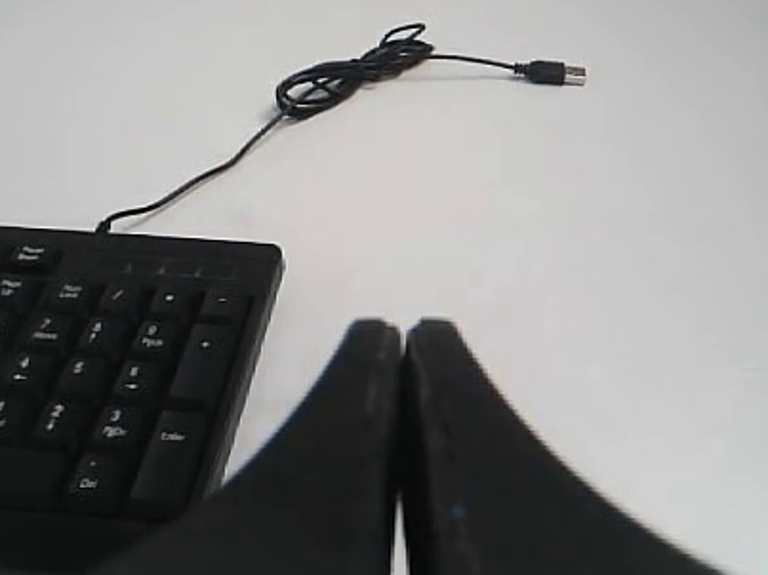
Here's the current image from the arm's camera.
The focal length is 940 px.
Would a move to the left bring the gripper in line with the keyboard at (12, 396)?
yes
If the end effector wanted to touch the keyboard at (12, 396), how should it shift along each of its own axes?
left 4.8 in / down 3.9 in / forward 6.3 in
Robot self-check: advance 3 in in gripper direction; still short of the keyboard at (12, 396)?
yes
